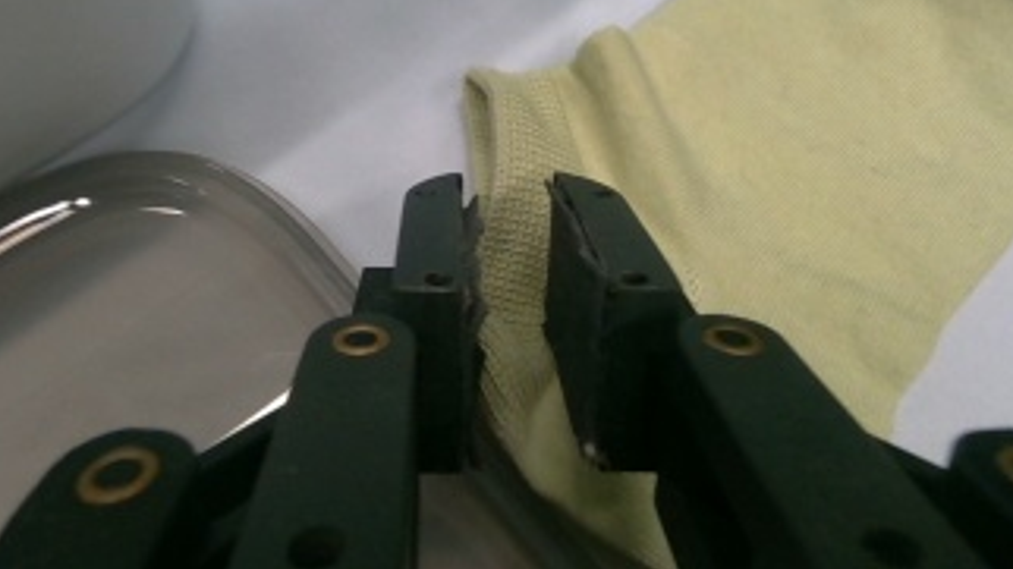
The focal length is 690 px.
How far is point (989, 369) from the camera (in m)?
0.114
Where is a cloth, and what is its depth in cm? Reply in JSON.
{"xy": [832, 121], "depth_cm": 12.1}
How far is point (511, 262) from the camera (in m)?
0.098
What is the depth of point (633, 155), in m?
0.108
